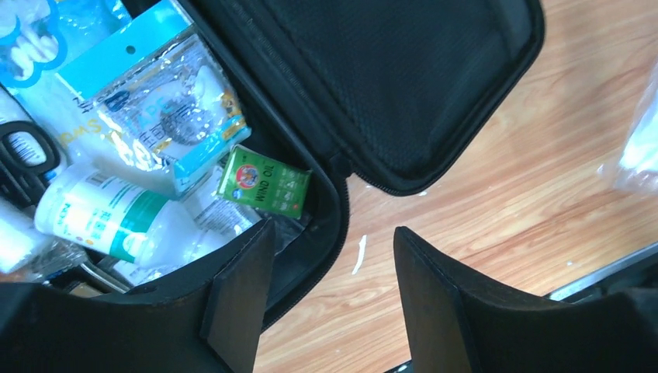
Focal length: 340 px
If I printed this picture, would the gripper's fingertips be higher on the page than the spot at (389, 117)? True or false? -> False
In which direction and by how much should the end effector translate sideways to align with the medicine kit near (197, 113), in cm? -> 8.7 cm to the left
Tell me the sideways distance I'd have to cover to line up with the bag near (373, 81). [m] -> 0.020 m to the right
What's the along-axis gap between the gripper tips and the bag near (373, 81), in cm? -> ~7.8 cm
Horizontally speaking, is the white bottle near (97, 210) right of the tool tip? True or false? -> False
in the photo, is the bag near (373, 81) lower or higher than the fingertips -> Higher
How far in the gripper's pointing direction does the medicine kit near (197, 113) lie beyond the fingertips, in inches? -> ~3.5 in
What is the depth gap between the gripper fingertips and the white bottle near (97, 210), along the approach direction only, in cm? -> ~2.5 cm
